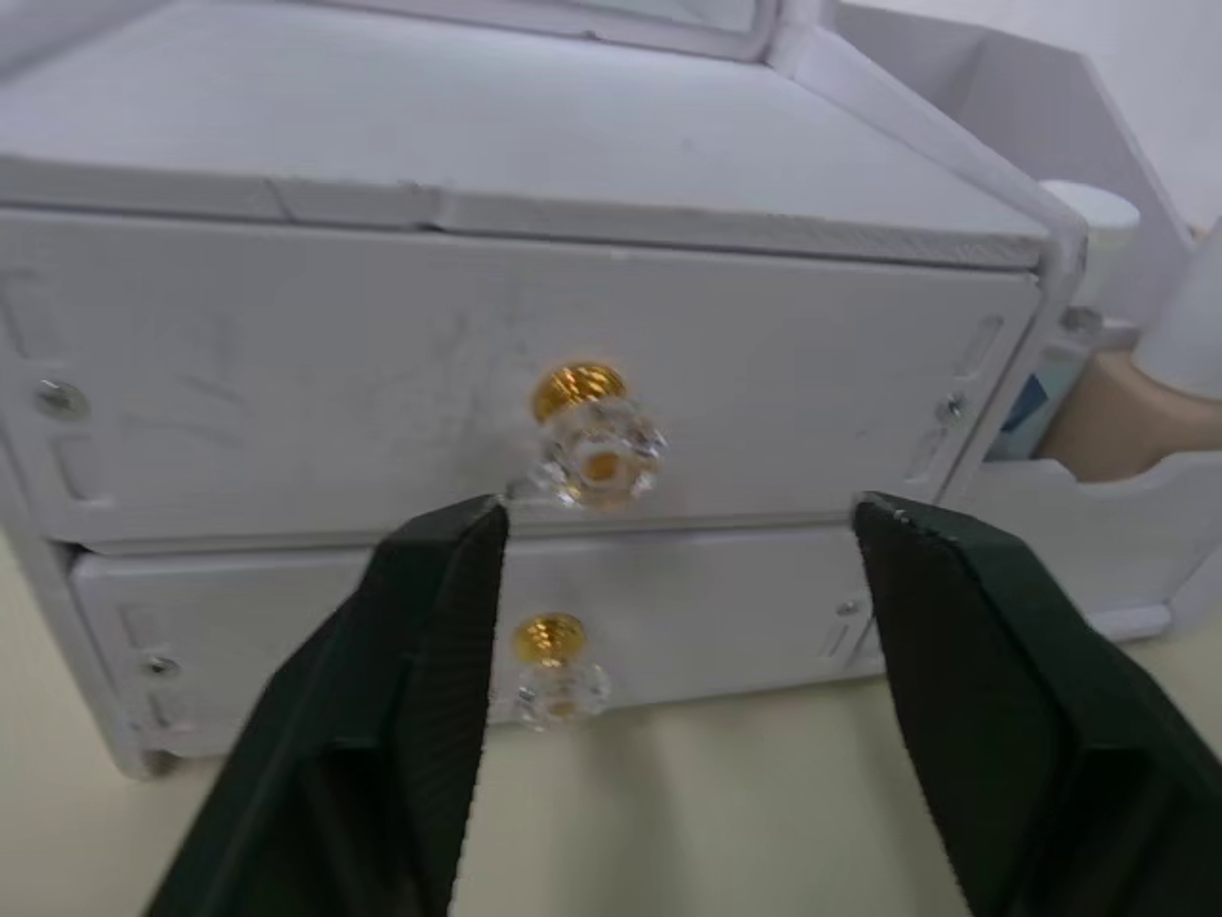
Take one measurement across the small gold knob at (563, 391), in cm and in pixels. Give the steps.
True size ≈ 1.3 cm
Edge pixels: (533, 401), (617, 374)
Size in pixels = sqrt((617 - 533)^2 + (401 - 374)^2) = 88 px
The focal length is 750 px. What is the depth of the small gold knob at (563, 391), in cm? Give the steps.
Distance from the camera = focal length * true size / size in pixels = 750 * 1.3 / 88 = 11.1 cm
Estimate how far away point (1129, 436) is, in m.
0.188
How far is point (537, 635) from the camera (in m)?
0.142
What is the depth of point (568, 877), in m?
0.140
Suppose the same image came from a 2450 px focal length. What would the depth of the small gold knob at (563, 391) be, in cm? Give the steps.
Distance from the camera = focal length * true size / size in pixels = 2450 * 1.3 / 88 = 36.2 cm
